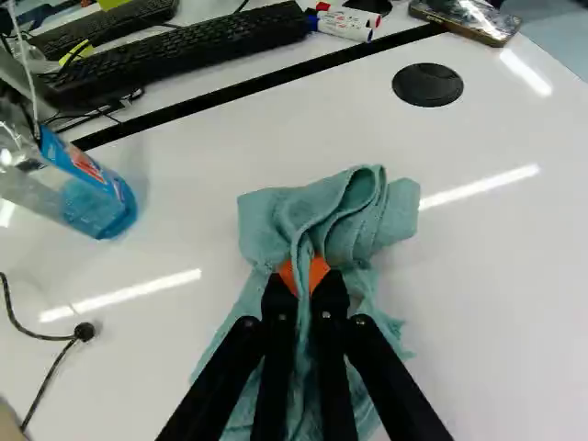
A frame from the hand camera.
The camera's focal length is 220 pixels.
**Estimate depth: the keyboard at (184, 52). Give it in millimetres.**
Around 345 millimetres.

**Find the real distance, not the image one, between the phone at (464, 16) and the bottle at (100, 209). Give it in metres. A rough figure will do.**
Around 0.56 metres.

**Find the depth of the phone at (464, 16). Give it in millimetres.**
Around 324 millimetres.

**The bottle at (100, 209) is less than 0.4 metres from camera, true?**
Yes.

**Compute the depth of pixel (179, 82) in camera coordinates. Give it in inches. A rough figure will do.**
Around 14 inches.

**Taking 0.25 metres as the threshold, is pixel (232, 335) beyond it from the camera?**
No.

